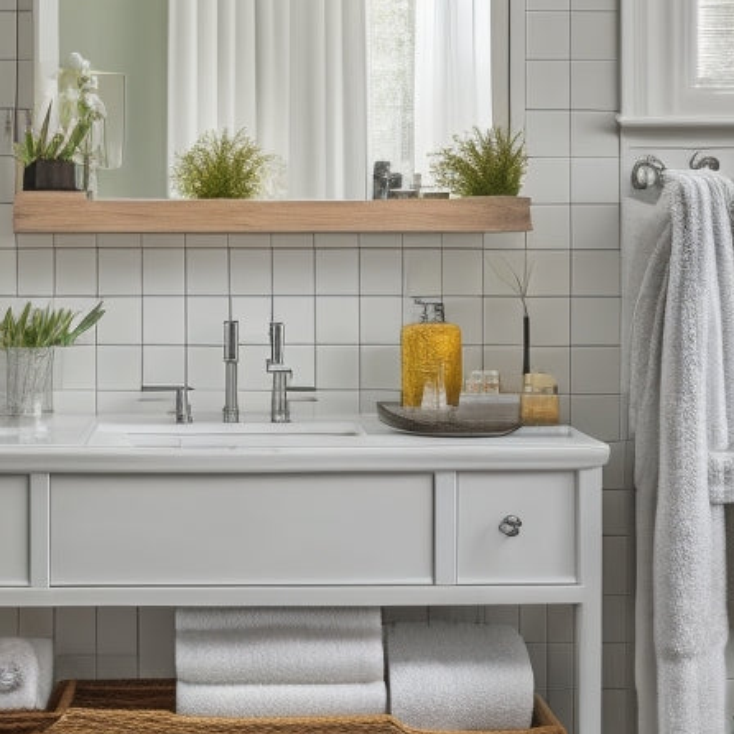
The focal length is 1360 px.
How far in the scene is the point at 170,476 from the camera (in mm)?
2247

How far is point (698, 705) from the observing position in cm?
241

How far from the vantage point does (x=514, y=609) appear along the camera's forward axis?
269cm

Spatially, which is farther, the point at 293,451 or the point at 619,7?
the point at 619,7

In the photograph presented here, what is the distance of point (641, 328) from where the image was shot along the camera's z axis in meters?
2.57

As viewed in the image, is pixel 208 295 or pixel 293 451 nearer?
pixel 293 451

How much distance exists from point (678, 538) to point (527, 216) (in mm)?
653

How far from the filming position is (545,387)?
2539 mm

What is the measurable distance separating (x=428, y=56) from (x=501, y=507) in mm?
903

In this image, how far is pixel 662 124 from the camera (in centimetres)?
265

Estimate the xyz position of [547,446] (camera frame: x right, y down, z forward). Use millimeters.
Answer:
(305, 135, 2317)

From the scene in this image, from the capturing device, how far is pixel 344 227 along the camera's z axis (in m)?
2.56

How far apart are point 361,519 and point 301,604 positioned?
0.18 m

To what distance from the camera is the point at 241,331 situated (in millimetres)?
2651

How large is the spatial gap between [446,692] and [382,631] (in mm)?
154

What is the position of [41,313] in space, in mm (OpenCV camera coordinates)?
(-622, -102, 2566)

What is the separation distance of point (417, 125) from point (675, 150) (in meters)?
0.51

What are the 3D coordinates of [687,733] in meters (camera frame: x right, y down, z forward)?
(0.56, 0.64, 2.41)

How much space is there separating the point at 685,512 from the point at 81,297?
1201 mm

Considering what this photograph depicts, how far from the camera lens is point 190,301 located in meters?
2.64
